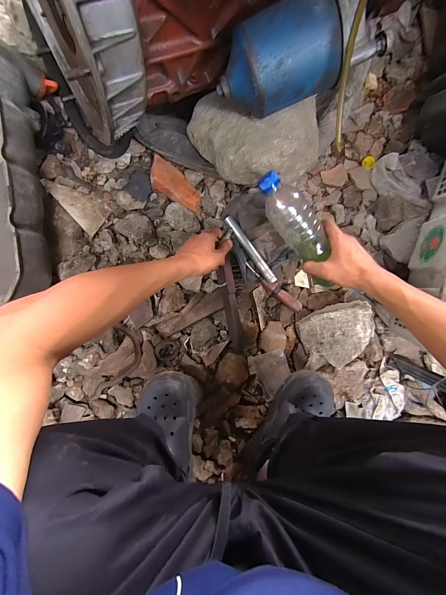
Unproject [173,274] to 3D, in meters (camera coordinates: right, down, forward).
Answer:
(-0.071, -0.033, 0.385)

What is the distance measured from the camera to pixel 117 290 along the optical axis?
0.28 m

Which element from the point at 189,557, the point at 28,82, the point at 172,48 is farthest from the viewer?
the point at 28,82

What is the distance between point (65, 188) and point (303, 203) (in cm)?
50.1

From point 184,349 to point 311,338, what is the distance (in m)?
0.29

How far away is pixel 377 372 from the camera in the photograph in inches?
25.93

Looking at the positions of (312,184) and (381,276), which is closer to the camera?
(381,276)

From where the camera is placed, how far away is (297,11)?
313 mm

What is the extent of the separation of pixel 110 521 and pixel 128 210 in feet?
1.85

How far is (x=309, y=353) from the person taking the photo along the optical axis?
65.3 cm

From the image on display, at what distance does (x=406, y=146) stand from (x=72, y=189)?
0.81m

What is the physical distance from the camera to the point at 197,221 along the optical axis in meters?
0.61

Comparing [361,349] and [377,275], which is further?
[361,349]

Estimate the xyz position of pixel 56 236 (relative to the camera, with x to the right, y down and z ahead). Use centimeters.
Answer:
(-35.4, -13.1, 57.0)

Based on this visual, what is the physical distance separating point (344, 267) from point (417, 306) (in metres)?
0.11

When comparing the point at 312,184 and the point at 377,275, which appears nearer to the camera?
the point at 377,275

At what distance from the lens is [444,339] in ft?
0.96

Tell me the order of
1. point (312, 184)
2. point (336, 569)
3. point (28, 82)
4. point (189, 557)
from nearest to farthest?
point (189, 557), point (336, 569), point (28, 82), point (312, 184)

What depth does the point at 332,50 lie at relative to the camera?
1.080 ft

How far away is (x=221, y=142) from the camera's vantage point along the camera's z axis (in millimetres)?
466

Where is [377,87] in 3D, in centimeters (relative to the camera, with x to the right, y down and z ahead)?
(39.5, -53.7, 68.6)

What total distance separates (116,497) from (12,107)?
0.61 m

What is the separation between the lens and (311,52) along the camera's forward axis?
0.33 metres
